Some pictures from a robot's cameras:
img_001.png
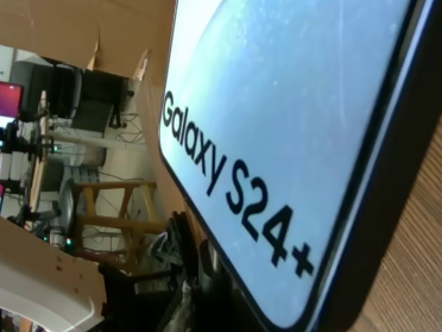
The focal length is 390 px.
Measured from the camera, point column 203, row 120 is 3.1 inches away.
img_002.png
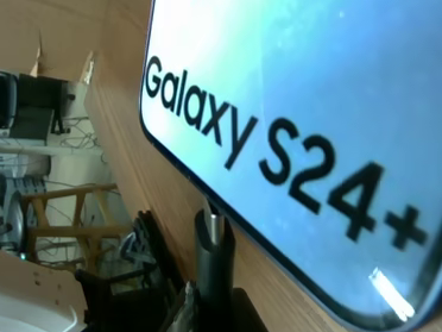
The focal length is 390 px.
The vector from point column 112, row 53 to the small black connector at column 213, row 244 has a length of 29.2 inches.
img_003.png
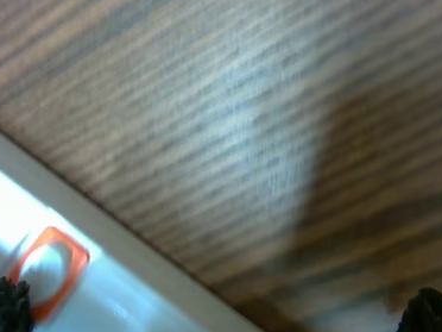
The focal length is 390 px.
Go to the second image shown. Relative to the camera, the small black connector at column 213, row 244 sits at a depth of 3.3 inches.
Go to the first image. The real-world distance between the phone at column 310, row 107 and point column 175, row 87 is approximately 2.1 inches.
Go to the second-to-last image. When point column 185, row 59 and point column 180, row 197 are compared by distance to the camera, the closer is point column 185, row 59.
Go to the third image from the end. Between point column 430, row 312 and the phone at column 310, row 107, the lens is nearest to the phone at column 310, row 107.
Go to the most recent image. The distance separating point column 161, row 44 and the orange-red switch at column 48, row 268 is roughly 2.7 inches.
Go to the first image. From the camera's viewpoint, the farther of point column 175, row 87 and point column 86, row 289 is point column 86, row 289.
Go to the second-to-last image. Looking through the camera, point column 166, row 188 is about 22.1 inches away.
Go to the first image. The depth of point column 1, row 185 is 99.3 inches.
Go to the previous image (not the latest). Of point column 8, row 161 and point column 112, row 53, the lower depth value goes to point column 112, row 53.
